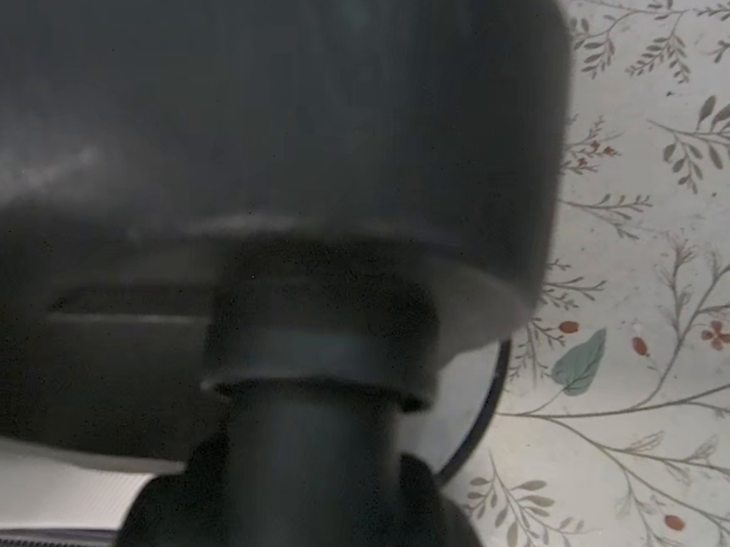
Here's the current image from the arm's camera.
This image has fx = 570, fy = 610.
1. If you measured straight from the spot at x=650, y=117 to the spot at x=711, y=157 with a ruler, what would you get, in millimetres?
approximately 32 millimetres
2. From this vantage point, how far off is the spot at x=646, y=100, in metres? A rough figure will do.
approximately 0.30 metres
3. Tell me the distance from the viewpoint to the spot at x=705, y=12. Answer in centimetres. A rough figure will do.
approximately 31 centimetres
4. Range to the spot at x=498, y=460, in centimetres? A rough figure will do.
approximately 26 centimetres
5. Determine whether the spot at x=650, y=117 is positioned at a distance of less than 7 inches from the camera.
no
